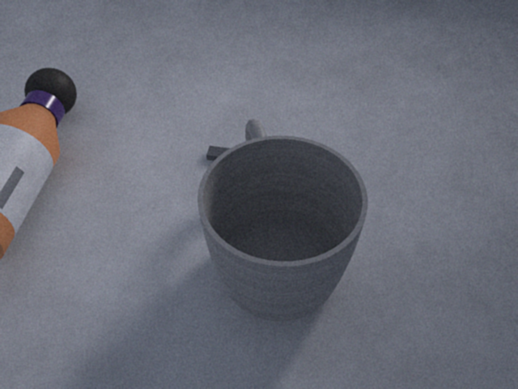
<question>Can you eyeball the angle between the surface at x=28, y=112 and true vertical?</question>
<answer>56 degrees</answer>
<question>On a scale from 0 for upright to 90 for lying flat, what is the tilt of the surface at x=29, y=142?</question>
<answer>42 degrees</answer>
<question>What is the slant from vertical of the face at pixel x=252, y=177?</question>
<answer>5 degrees</answer>
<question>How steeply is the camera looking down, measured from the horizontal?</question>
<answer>50 degrees</answer>
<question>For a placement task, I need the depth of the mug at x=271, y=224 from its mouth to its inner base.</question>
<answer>7 centimetres</answer>
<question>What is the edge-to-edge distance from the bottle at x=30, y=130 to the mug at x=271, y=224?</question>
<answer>13 centimetres</answer>
